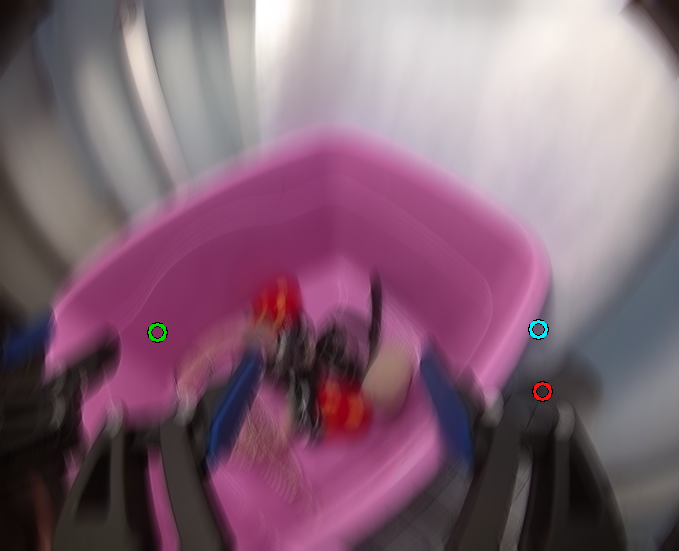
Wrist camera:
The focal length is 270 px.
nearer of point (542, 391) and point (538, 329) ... Point (538, 329)
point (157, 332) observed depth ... 23.4 centimetres
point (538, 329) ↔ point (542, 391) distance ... 19.0 centimetres
